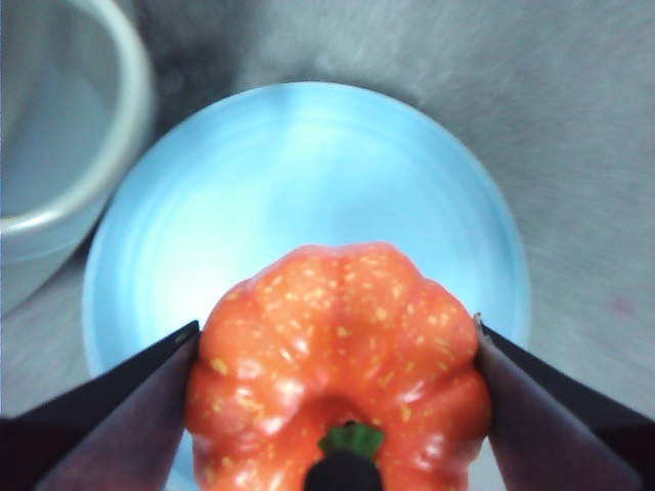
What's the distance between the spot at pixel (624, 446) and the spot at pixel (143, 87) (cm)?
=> About 12.5 centimeters apart.
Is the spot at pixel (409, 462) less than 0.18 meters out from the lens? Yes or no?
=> yes
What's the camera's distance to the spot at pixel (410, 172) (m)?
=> 0.239 meters.
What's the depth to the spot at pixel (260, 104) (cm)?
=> The spot at pixel (260, 104) sits about 21.6 centimeters away.
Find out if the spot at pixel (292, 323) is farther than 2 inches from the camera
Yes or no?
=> yes
